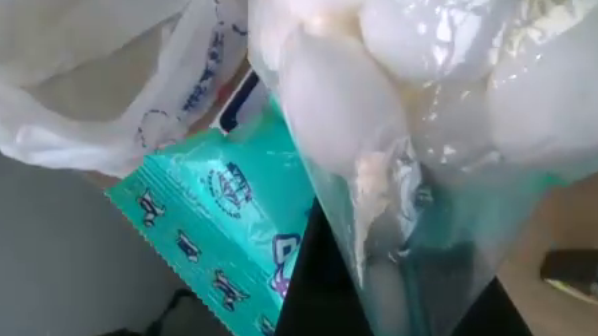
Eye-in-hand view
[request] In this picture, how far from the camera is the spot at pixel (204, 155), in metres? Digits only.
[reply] 0.132
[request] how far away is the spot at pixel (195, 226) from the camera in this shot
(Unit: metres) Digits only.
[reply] 0.138
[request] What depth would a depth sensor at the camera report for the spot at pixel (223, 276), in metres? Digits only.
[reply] 0.136
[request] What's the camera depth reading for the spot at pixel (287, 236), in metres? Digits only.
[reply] 0.122
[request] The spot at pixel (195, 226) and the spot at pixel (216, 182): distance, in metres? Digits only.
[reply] 0.018
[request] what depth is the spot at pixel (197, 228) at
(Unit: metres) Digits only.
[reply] 0.138
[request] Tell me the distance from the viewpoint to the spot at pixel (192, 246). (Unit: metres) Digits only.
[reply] 0.140
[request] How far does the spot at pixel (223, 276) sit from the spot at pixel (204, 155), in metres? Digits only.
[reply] 0.038
